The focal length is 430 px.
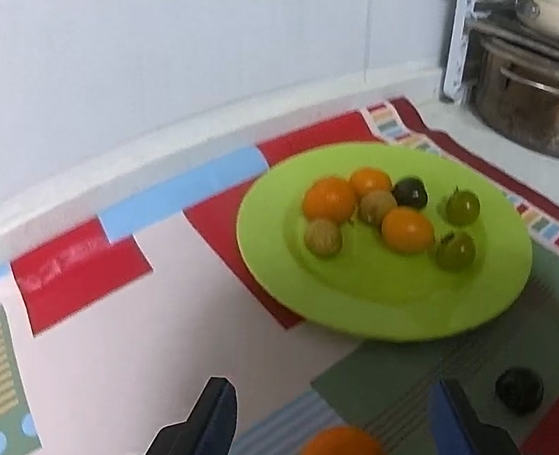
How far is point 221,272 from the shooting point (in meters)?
0.299

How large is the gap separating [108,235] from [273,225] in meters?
0.134

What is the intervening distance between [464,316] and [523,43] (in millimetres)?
329

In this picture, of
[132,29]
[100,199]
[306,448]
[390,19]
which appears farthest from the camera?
[390,19]

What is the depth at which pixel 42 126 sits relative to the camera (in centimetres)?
28.8

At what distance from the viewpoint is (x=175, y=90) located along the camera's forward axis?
343 millimetres

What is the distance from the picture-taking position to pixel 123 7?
27.7 centimetres

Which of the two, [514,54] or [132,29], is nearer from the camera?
[132,29]

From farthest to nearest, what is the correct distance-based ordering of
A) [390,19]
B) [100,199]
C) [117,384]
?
[390,19], [100,199], [117,384]

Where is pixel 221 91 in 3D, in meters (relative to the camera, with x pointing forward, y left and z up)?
(0.370, 0.054, 0.122)

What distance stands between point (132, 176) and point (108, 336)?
0.454 ft

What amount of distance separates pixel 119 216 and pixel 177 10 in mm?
171

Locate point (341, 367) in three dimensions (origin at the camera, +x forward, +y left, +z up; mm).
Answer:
(234, -35, -80)

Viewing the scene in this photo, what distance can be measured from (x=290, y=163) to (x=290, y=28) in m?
0.132

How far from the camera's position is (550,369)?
0.708 feet

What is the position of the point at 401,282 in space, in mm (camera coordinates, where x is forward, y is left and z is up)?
(276, -81, -36)

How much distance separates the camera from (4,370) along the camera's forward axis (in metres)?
0.240

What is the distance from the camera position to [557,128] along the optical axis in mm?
389

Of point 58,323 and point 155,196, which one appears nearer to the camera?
point 58,323

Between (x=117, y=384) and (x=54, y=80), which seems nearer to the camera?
(x=117, y=384)

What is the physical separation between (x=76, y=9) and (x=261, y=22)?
161 mm

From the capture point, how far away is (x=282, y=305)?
0.898 ft

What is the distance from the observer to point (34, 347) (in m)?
0.256
